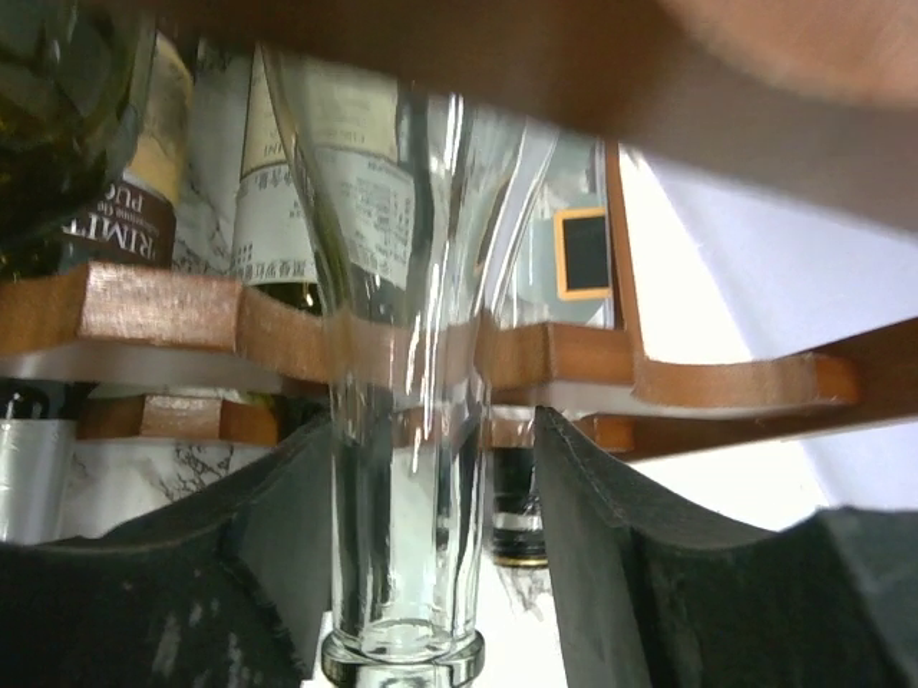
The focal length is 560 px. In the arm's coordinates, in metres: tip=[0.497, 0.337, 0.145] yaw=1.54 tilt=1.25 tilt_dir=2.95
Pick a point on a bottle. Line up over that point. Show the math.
Bottle: at (75, 60)
Spot straight below the gripper: (441, 421)
Offset right in the picture ≈ -0.088 m
Offset up in the picture ≈ 0.050 m
Picture right, in the arm's axes = (cos(yaw), sin(yaw)) = (cos(1.54), sin(1.54)) = (0.031, 1.000)
Picture up, in the arm's axes = (-sin(yaw), cos(yaw)) = (-1.000, 0.031)
Move = offset right × picture right + offset up × picture up = -0.088 × (0.031, 1.000) + 0.050 × (-1.000, 0.031) = (-0.053, -0.086) m
Goal = tip + move = (0.497, 0.337) + (-0.053, -0.086) = (0.444, 0.251) m
Distance to move = √((-0.053)² + (-0.086)²) = 0.101 m
Lined up before the move (within 0.02 m)? 0.101 ≥ 0.02, so no
